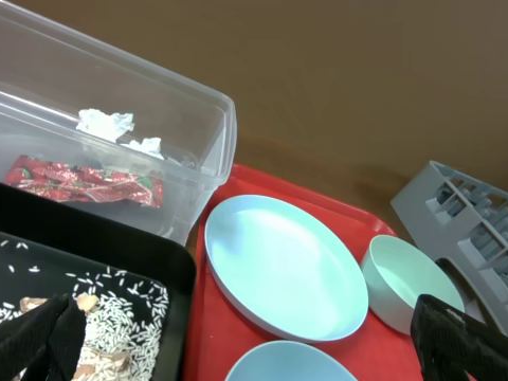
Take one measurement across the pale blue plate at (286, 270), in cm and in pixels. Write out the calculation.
Actual size: about 18.2 cm
Edges: (219, 205), (348, 334)
Size in the image = sqrt((348 - 219)^2 + (334 - 205)^2) = 182 px
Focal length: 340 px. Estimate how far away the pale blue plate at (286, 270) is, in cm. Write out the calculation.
Depth = focal length * actual size / size in the image = 340 * 18.2 / 182 = 34.0 cm
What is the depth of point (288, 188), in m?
0.490
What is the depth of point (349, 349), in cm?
31.8
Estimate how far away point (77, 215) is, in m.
0.257
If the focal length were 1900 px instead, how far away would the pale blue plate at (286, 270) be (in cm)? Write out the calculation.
Depth = focal length * actual size / size in the image = 1900 * 18.2 / 182 = 190.0 cm
